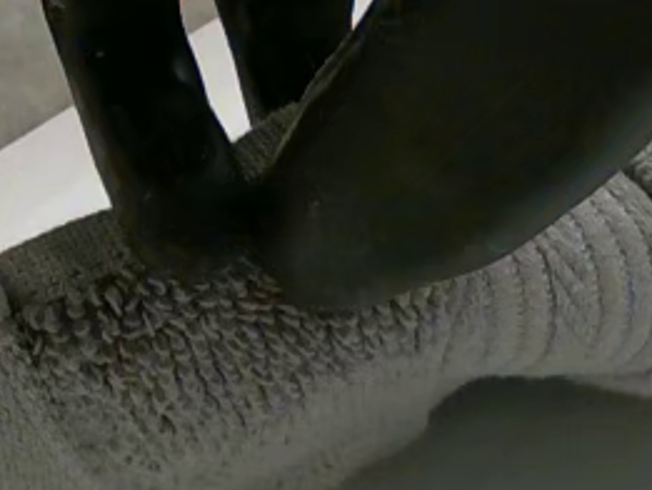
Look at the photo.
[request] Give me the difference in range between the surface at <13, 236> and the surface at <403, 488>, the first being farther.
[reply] Around 28.8 centimeters deeper.
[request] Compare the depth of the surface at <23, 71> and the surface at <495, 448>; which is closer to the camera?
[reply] That would be the surface at <495, 448>.
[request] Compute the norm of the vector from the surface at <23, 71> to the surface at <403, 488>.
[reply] 56.4 centimeters
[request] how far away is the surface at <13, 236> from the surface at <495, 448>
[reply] I'd say 36.3 centimeters.
